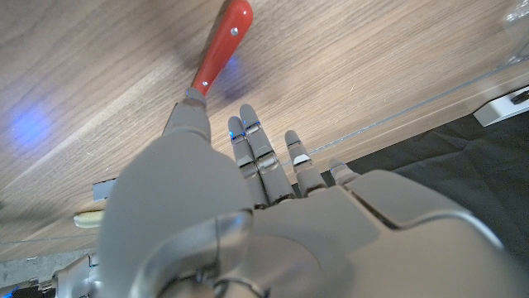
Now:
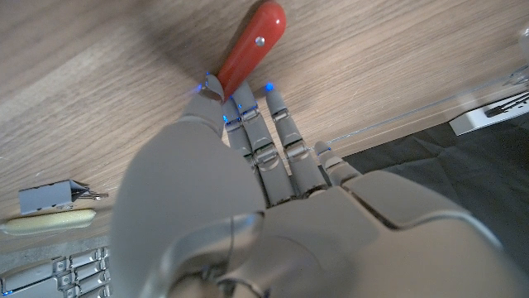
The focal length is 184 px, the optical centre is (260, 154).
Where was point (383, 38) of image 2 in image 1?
[361, 40]
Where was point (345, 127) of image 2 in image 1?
[351, 122]
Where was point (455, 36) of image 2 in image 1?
[432, 31]
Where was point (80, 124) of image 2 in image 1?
[140, 126]
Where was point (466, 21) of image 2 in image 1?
[437, 18]
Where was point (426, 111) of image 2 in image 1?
[435, 101]
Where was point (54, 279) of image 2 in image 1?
hidden
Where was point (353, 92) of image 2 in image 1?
[349, 87]
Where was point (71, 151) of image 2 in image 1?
[131, 148]
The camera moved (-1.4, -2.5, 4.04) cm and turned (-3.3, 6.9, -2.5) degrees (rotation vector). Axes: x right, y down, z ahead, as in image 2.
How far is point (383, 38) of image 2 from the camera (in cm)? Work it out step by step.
Same point in image 1: (361, 40)
Lens distortion: small, but non-square pixels can throw off triangulation
Depth ≈ 14.3 cm
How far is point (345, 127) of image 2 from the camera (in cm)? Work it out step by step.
Same point in image 1: (351, 122)
Lens distortion: small
With the camera's turn undone = (351, 122) rotated by (3.3, -6.9, 2.5) degrees = (327, 116)
Parallax in x = 327 - 345 = -18 px
Pixels from centre = 327 - 260 = 67 px
Depth = (focal length * move right - pixels from centre * move ahead) / parallax = (184 * (-1.4) - 67 * 4.04) / (-18) = (-257.6 - 270.68) / (-18) = -528.28 / (-18) = 29.3 cm
